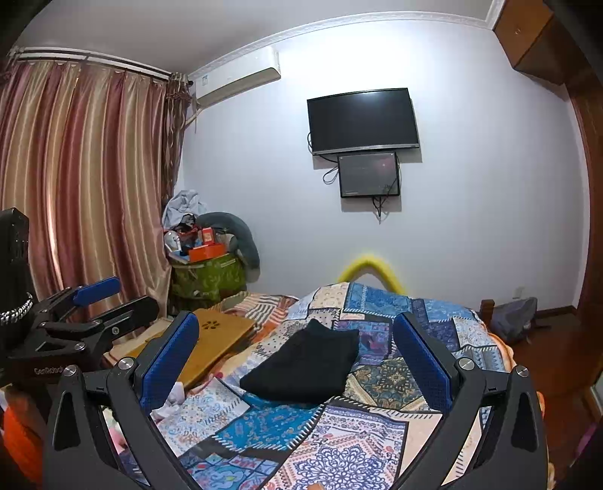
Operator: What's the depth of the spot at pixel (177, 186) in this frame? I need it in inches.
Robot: 79 inches
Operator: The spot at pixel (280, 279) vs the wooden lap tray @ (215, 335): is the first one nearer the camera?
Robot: No
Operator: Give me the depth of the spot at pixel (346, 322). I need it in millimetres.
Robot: 746 millimetres
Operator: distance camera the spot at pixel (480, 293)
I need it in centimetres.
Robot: 129 centimetres
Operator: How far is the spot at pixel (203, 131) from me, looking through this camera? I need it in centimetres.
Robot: 187 centimetres
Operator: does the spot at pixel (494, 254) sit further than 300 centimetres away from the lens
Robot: No
